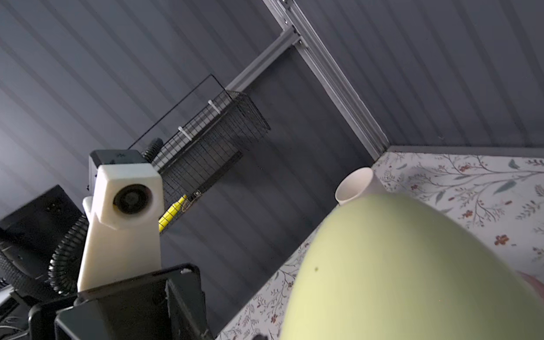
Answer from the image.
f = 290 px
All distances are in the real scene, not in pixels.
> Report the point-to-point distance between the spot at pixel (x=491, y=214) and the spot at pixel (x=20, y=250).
Going straight from the spot at pixel (x=491, y=214) to the spot at pixel (x=20, y=250) covers 52.7cm.
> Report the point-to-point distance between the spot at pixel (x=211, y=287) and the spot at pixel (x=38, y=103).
Going straight from the spot at pixel (x=211, y=287) to the spot at pixel (x=38, y=103) covers 54.2cm.
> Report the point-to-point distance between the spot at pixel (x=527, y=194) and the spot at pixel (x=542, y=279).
Going straight from the spot at pixel (x=527, y=194) to the spot at pixel (x=542, y=279) covers 13.0cm.
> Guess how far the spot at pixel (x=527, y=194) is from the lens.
In this image, the depth of the spot at pixel (x=527, y=194) is roughly 38.6cm.
